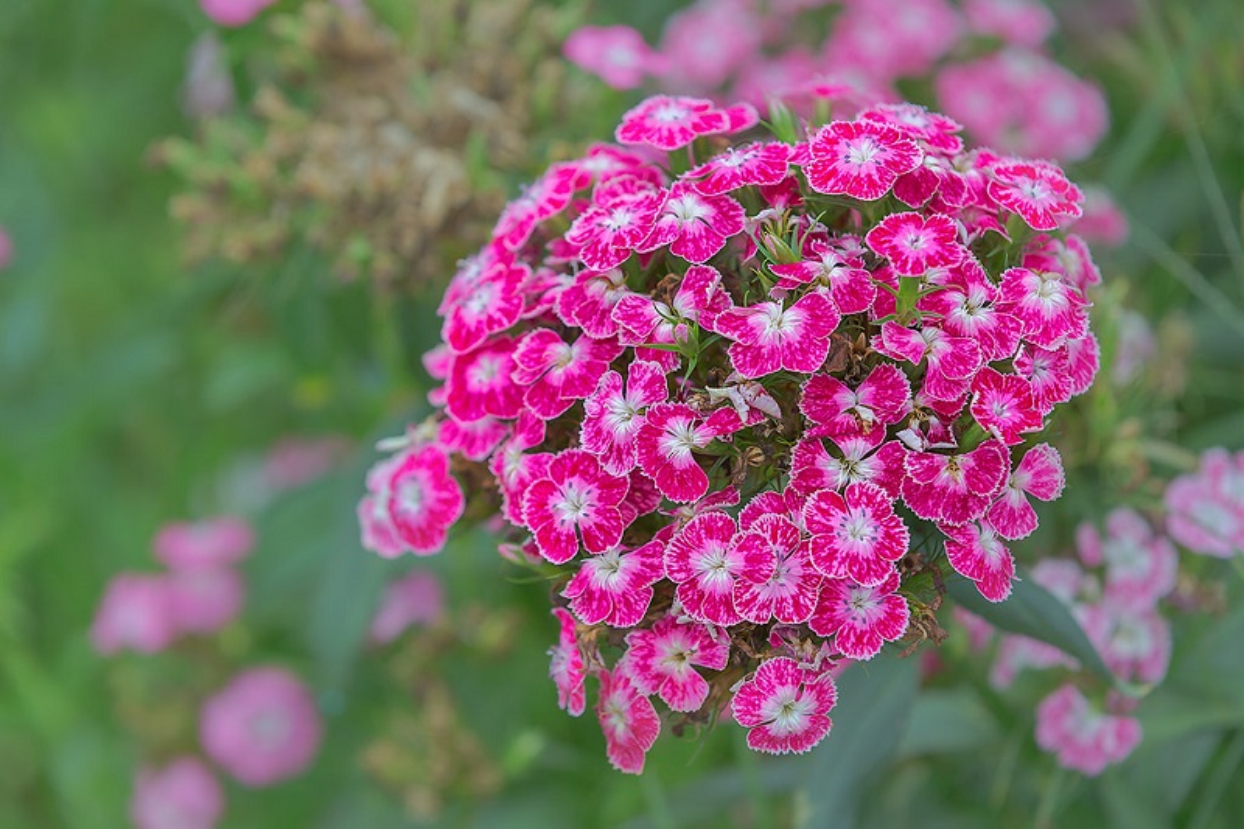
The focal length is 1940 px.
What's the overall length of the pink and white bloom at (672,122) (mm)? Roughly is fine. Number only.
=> 19
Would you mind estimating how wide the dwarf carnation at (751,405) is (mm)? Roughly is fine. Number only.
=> 98
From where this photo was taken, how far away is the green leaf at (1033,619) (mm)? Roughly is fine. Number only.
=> 258
